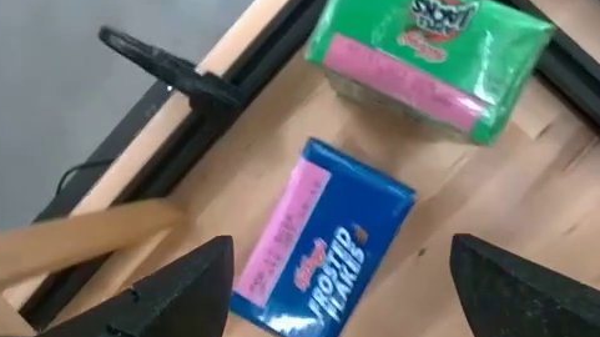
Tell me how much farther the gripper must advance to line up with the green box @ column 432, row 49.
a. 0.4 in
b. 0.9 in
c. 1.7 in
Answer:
c
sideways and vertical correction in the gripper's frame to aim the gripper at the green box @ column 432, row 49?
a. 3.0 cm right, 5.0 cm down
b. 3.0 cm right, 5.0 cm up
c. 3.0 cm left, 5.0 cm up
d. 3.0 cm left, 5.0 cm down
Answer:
b
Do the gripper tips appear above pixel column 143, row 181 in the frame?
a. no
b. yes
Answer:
a
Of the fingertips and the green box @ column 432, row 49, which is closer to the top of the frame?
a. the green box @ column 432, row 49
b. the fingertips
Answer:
a
